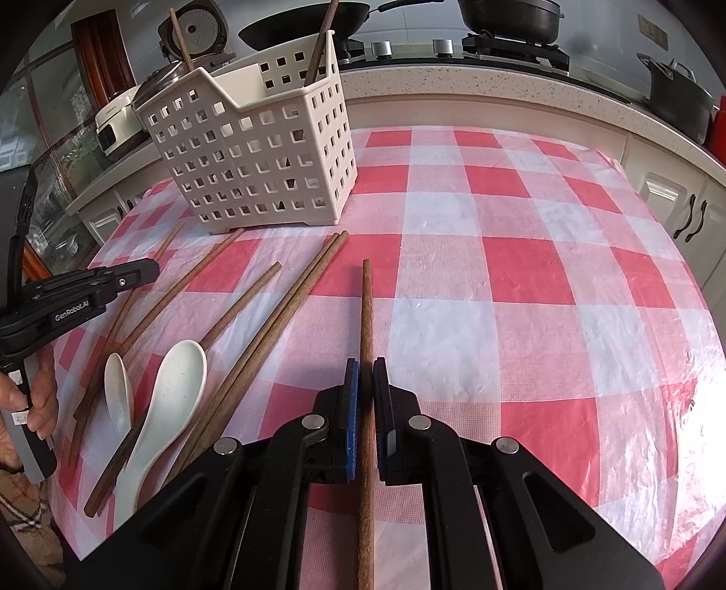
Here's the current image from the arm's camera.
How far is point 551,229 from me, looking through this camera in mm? 177 millimeters
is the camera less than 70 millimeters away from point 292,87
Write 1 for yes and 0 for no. 0
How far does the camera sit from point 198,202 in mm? 213 millimeters
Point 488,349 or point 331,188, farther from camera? point 331,188
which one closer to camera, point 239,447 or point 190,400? point 239,447
